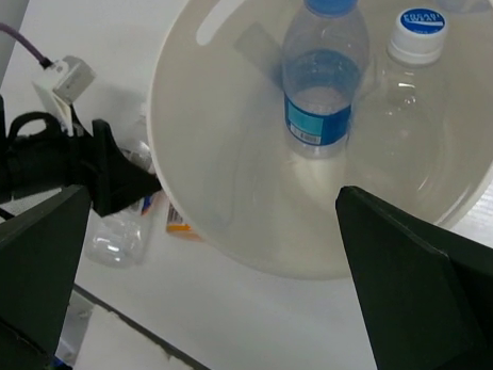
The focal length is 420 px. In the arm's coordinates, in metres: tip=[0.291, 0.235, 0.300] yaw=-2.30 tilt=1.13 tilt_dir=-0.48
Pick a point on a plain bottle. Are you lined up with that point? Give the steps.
Plain bottle: pixel (326, 50)
Spot straight below the gripper: (360, 212)
Gap right in the picture ≈ 0.014 m, after correcting for the viewing angle (in raw pixels, the point is left of the landing spot)
Gap up in the picture ≈ 0.104 m
Picture right, in the arm's axes = (cos(yaw), sin(yaw)) = (cos(-2.30), sin(-2.30)) = (-0.666, -0.746)
Picture up, in the arm's axes = (-sin(yaw), cos(yaw)) = (0.746, -0.666)
Move = gap right * picture right + gap up * picture up = 0.014 * (-0.666, -0.746) + 0.104 * (0.746, -0.666) = (0.068, -0.080) m
New position = tip + move = (0.291, 0.235) + (0.068, -0.080) = (0.359, 0.155) m
Distance to move = sqrt(0.068^2 + (-0.080)^2) = 0.105 m
Lined up (within 0.02 m)? 0.105 >= 0.02, so no
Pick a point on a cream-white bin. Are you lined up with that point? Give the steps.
Cream-white bin: pixel (201, 109)
Spot straight below the gripper: (360, 212)
Gap right in the picture ≈ -0.072 m
Gap up in the picture ≈ 0.070 m
Picture right, in the arm's axes = (cos(yaw), sin(yaw)) = (cos(-2.30), sin(-2.30)) = (-0.666, -0.746)
Picture up, in the arm's axes = (-sin(yaw), cos(yaw)) = (0.746, -0.666)
Move = gap right * picture right + gap up * picture up = -0.072 * (-0.666, -0.746) + 0.070 * (0.746, -0.666) = (0.100, 0.007) m
New position = tip + move = (0.291, 0.235) + (0.100, 0.007) = (0.391, 0.242) m
Distance to move = sqrt(0.100^2 + 0.007^2) = 0.100 m
Lined up (within 0.02 m)? 0.100 >= 0.02, so no
